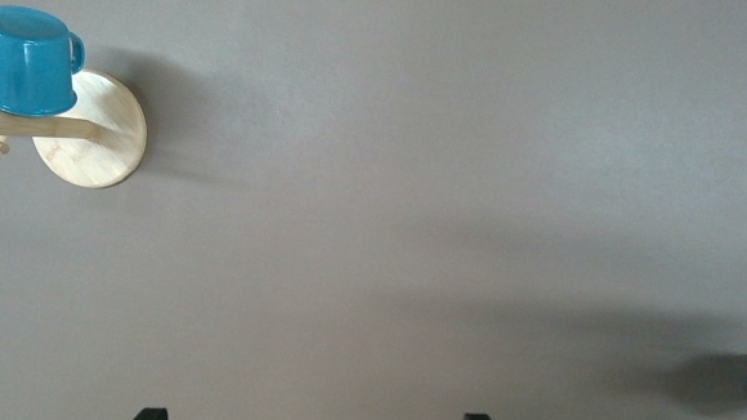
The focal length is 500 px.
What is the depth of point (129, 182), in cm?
58.3
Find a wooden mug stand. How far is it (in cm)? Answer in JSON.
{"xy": [93, 144], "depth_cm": 56.2}
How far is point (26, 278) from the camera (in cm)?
61.3
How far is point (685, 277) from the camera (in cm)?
58.1
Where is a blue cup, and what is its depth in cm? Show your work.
Location: (30, 53)
Endpoints: (32, 9), (32, 115)
Span in the image = 115 - 9 = 106 px
Physical span: about 8.8 cm
Distance from the camera = focal length * physical span / span in the image = 500 * 8.8 / 106 = 41.5 cm
